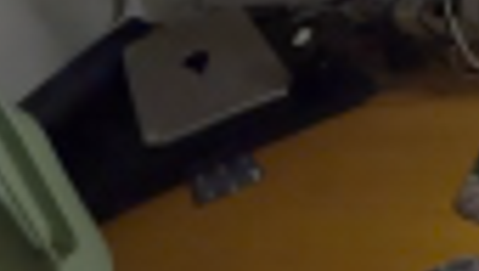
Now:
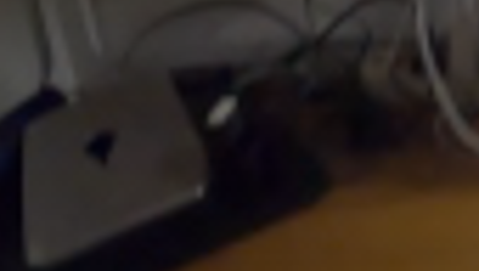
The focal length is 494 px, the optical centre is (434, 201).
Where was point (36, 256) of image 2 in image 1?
[152, 138]
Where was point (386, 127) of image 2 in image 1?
[413, 54]
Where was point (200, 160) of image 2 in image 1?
[281, 72]
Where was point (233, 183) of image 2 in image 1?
[308, 86]
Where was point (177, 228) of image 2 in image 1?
[268, 115]
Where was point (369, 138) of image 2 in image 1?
[400, 62]
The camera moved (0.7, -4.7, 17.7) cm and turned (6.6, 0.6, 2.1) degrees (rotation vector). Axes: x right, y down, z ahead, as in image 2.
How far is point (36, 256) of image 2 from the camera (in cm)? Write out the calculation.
Match in image 1: (152, 138)
Lens distortion: too large to triangulate
Estimated depth ≈ 28.7 cm
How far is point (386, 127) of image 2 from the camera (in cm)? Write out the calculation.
Match in image 1: (413, 54)
Lens distortion: small
Corrected for the turn = (413, 54) rotated by (-6.6, -0.6, -2.1) degrees = (404, 115)
Parallax in x = 404 - 386 = 18 px
Pixels from centre = 404 - 434 = -30 px
Depth = (focal length * move right - pixels from centre * move ahead) / parallax = (494 * 0.7 - (-30) * 17.7) / 18 = (345.8 - (-531)) / 18 = 876.8 / 18 = 48.7 cm
